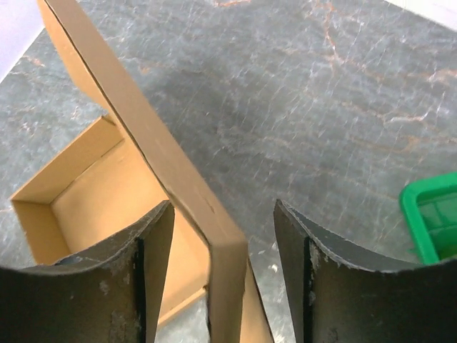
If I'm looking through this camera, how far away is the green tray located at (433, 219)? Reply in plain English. It's 0.292 meters away.
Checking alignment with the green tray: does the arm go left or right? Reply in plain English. It's right for the green tray.
